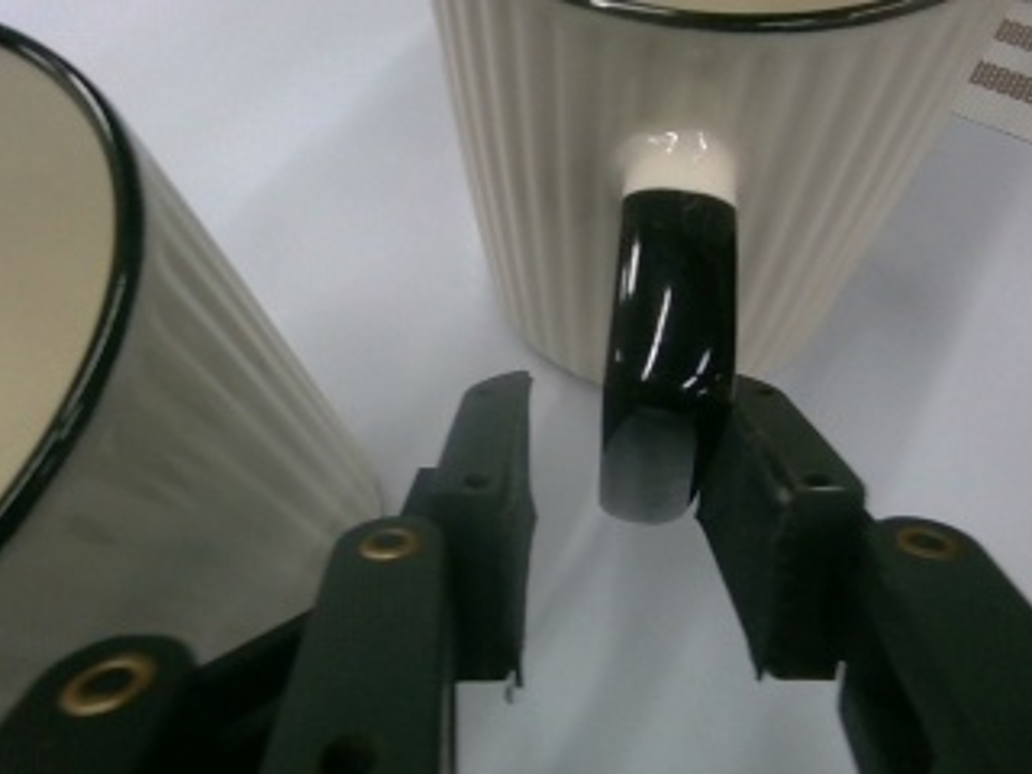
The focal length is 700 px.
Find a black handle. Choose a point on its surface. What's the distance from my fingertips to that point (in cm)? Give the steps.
Where the fingertips would meet: pixel (611, 434), depth ≈ 11.4 cm
Black handle: pixel (672, 337), depth ≈ 7.3 cm
Ahead = object depth - fingertip depth = 7.3 - 11.4 = -4.1 cm
Right of the fingertips ≈ 0.3 cm
Down from the fingertips ≈ -1.3 cm
Distance = sqrt(ahead^2 + right^2 + down^2) = sqrt((-4.1)^2 + 0.3^2 + (-1.3)^2) = 4.3 cm
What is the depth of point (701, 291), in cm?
7.3
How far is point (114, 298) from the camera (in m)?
0.065
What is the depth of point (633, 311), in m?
0.075
